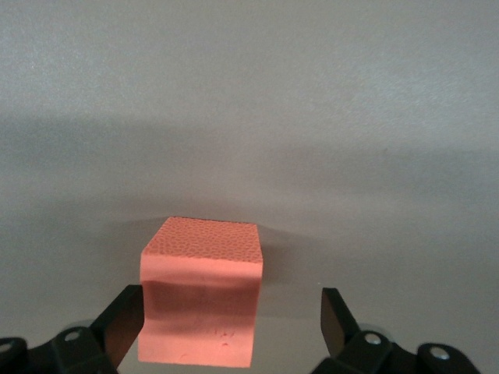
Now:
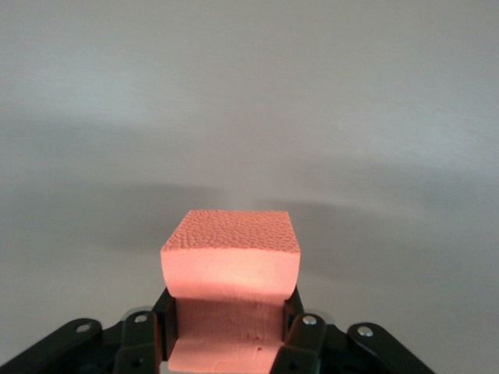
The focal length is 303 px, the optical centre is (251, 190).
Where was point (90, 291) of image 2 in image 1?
out of view
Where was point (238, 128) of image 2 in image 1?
out of view
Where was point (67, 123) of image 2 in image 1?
out of view
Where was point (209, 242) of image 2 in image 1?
moved
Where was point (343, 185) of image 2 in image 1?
[107, 33]
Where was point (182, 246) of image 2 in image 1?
moved
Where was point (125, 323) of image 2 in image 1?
on the gripper
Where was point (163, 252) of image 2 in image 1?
moved
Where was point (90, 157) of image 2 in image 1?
out of view
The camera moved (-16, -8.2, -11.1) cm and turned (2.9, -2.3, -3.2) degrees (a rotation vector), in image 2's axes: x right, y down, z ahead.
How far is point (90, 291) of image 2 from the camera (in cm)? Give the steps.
In image 1: out of view, so can't triangulate
Depth by eye ≈ 31.8 cm
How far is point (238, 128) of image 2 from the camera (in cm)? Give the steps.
In image 1: out of view, so can't triangulate
Depth by eye ≈ 28.5 cm
